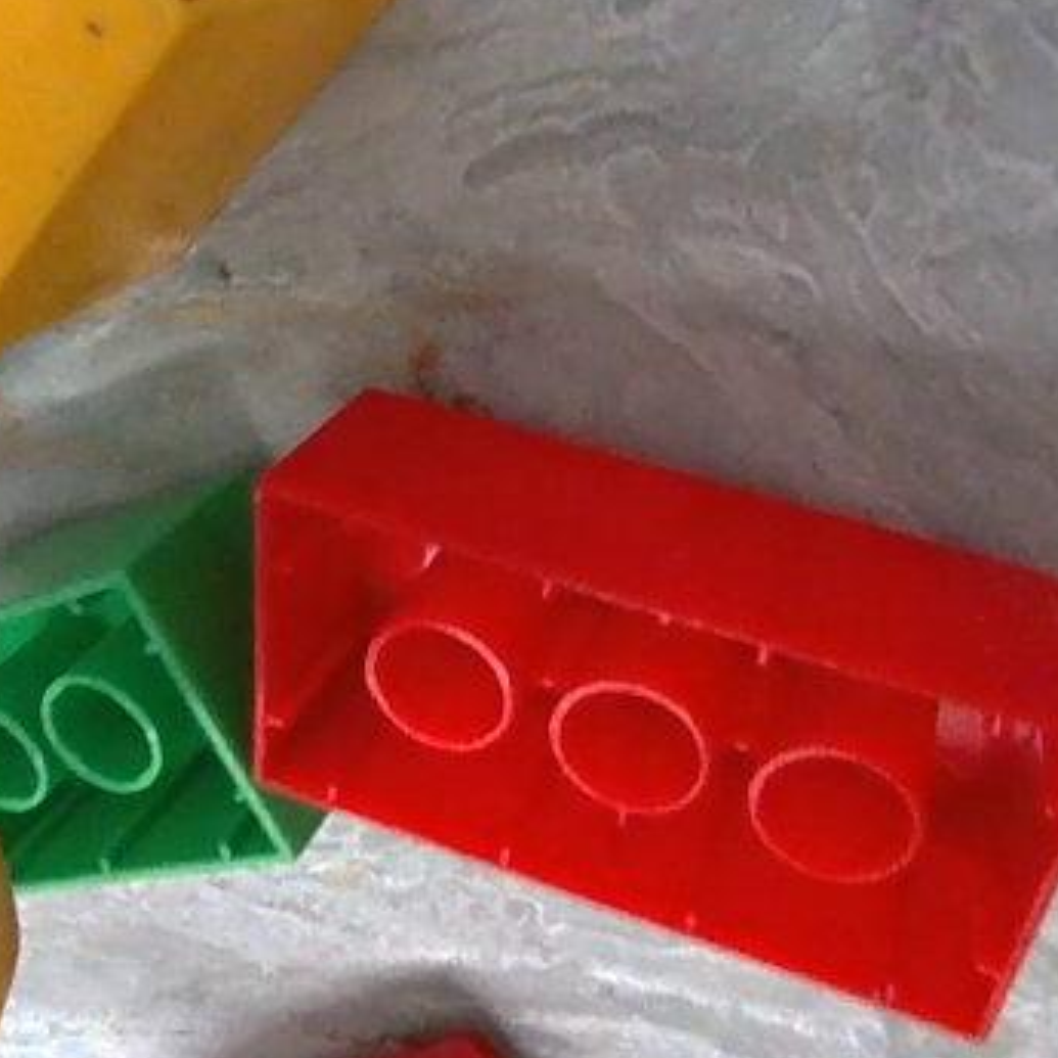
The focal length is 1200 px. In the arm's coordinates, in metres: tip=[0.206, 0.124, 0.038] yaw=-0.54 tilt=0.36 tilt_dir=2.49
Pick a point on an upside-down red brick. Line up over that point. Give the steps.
Upside-down red brick: at (682, 713)
Going straight down, the gripper lands at: (589, 815)
Error right in the image ~ 0.009 m
Error up in the image ~ 0.014 m
Image right, in the arm's axes = (cos(yaw), sin(yaw)) = (cos(-0.54), sin(-0.54)) = (0.858, -0.514)
Image up, in the arm's axes = (-sin(yaw), cos(yaw)) = (0.514, 0.858)
Move = error right * image right + error up * image up = 0.009 * (0.858, -0.514) + 0.014 * (0.514, 0.858) = (0.015, 0.007) m
Target = tip + move = (0.206, 0.124) + (0.015, 0.007) = (0.221, 0.131) m
Length of the move = sqrt(0.015**2 + 0.007**2) = 0.017 m
Lined up before the move (within 0.02 m)? 0.017 < 0.02, so yes
